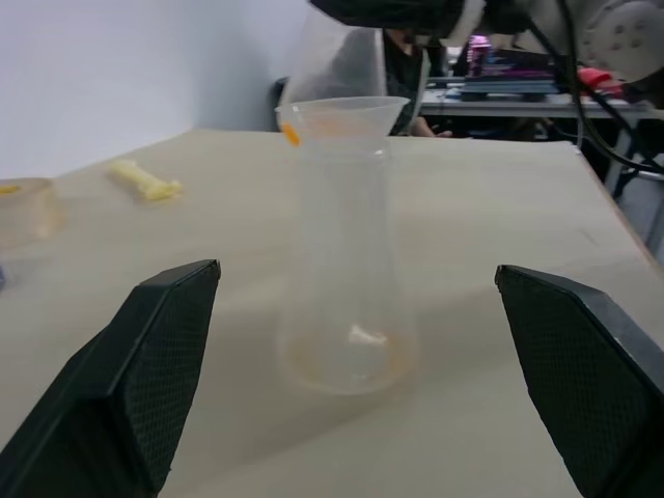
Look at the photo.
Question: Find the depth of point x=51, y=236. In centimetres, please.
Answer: about 43.1 cm

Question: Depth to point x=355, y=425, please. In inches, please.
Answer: about 7.8 in

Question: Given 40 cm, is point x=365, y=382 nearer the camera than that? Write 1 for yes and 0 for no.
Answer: 1

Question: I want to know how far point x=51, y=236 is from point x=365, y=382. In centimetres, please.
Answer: about 38.7 cm

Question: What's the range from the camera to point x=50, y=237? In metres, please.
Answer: about 0.428 m

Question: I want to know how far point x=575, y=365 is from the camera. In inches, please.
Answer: about 2.8 in

